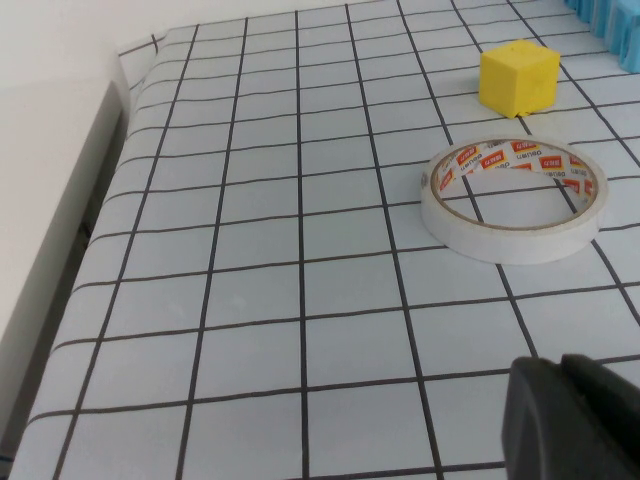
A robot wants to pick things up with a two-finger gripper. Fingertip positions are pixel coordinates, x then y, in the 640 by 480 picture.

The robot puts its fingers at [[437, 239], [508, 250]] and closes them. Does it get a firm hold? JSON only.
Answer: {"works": false, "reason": "too_narrow"}

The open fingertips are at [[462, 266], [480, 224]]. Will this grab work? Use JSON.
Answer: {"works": true}

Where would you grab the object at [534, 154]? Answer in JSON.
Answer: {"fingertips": [[562, 206], [626, 211]]}

